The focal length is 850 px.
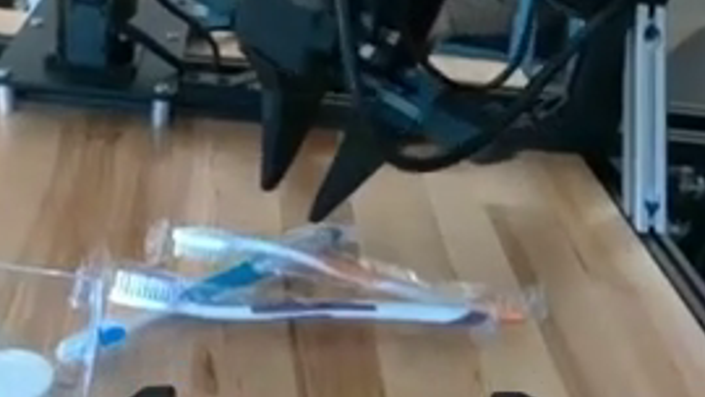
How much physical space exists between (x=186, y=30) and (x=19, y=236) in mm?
265

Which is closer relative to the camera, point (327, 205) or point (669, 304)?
point (327, 205)

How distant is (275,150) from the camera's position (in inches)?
17.86

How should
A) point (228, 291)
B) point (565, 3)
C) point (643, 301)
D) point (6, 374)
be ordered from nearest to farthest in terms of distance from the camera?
point (6, 374)
point (565, 3)
point (228, 291)
point (643, 301)

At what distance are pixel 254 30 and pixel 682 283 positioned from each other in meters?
0.29

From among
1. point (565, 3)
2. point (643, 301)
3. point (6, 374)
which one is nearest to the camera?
point (6, 374)

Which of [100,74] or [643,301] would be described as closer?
[643,301]

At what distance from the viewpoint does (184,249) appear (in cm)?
43.1

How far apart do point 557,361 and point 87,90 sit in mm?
358

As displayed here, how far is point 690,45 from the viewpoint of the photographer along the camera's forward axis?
3.70 metres

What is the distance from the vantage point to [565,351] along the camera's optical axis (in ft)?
1.43

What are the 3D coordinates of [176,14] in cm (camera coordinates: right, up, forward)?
(-13.4, 13.8, 64.5)

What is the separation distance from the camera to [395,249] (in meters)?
0.50

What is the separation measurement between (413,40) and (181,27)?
30.7 centimetres

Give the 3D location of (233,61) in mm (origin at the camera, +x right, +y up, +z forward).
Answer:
(-93, 104, 657)

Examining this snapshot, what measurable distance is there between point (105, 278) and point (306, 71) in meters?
0.15

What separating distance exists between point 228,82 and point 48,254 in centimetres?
21.9

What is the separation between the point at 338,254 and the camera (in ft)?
1.54

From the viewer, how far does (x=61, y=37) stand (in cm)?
59.0

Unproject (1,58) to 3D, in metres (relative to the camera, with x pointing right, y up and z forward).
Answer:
(-0.246, 0.098, 0.581)

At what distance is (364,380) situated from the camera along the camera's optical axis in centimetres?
38.9

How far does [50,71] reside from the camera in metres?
0.58

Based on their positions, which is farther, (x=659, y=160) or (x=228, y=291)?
(x=659, y=160)
